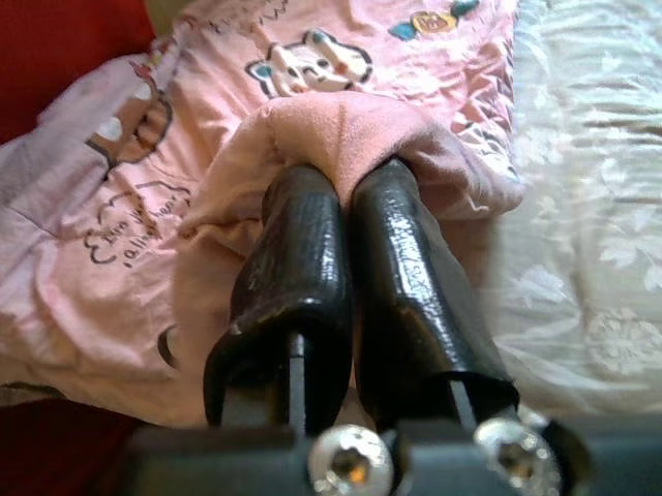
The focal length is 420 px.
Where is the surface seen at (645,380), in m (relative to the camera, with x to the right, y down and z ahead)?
(0.258, 0.109, 0.328)

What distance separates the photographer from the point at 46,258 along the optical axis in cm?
46.7

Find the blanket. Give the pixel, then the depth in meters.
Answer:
(352, 125), 0.086 meters

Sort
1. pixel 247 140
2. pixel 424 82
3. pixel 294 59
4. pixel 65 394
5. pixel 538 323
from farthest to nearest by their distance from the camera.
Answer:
1. pixel 294 59
2. pixel 424 82
3. pixel 65 394
4. pixel 538 323
5. pixel 247 140

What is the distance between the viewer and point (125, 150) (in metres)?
0.559

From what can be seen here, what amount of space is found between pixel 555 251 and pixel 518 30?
0.431 m

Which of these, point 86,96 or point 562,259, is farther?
point 86,96

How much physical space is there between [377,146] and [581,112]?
0.564m

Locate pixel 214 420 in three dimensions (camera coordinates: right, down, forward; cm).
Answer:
(-2.1, 3.4, 7.9)

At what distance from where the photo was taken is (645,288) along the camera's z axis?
1.219ft

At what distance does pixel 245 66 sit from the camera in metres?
0.670

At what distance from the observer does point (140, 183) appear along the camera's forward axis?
0.503m

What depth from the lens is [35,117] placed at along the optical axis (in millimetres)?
641

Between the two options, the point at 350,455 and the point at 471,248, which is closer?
the point at 350,455

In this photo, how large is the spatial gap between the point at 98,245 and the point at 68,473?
564 mm

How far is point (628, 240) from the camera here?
15.87 inches

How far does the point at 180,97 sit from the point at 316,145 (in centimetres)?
62.1

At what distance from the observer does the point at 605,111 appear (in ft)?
1.692
